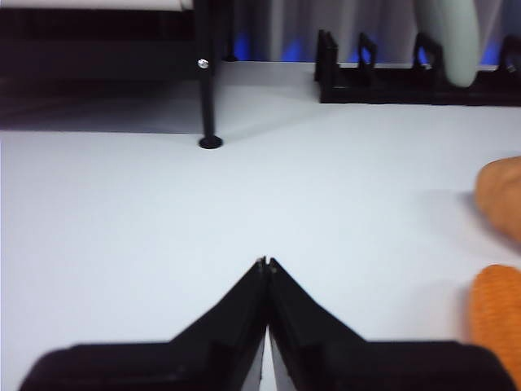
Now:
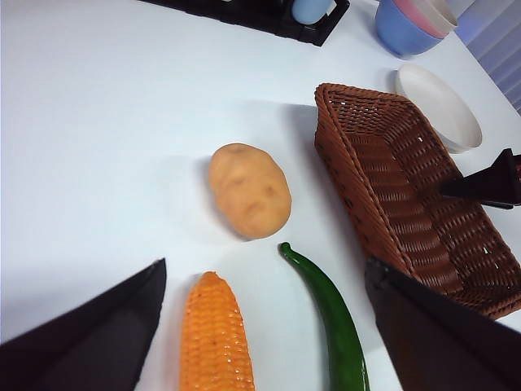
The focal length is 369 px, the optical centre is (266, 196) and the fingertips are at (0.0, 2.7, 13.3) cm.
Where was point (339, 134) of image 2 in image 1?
out of view
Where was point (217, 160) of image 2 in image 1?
[484, 173]
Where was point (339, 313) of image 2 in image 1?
out of view
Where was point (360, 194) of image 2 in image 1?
out of view
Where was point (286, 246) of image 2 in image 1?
out of view
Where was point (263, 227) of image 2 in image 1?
out of view
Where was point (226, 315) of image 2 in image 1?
out of view
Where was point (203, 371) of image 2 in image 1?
[509, 330]
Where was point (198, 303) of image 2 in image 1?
[487, 278]
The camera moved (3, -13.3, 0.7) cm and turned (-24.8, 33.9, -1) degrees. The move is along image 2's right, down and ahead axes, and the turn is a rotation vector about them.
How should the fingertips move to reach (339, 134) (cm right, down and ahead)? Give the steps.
In image 1: out of view, so can't triangulate
Depth: about 37.5 cm
Right of the camera = (x - centre x) * depth / focal length = (339 - 266) * 37.5 / 369 = 7.4 cm
Down from the camera = (y - centre y) * depth / focal length = (134 - 196) * 37.5 / 369 = -6.3 cm
Offset = (right, down, depth) - fingertips = (7.4, -6.3, 37.5) - (0.0, 2.7, 13.3) = (7.4, -9.0, 24.2) cm
Would the fingertips close on that exact spot? no
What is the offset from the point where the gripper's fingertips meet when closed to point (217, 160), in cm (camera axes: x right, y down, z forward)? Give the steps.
In image 1: (484, 173)
Lens distortion: small
Corrected for the turn = (484, 173) rotated by (24.8, -33.9, 1) degrees = (253, 12)
Shift in y = 12 - 160 = -148 px
Pixels from centre = 12 - 196 = -184 px
Depth = (focal length * move down - pixels from centre * move ahead) / shift = (369 * (-13.3) - (-184) * 0.7) / (-148) = (-4907.7 - (-128.8)) / (-148) = -4778.9 / (-148) = 32.3 cm
Right of the camera = (x - centre x) * depth / focal length = (217 - 266) * 32.3 / 369 = -4.3 cm
Down from the camera = (y - centre y) * depth / focal length = (160 - 196) * 32.3 / 369 = -3.2 cm
Offset = (right, down, depth) - fingertips = (-4.3, -3.2, 32.3) - (0.0, 2.7, 13.3) = (-4.3, -5.9, 19.0) cm
Would the fingertips close on that exact spot? no
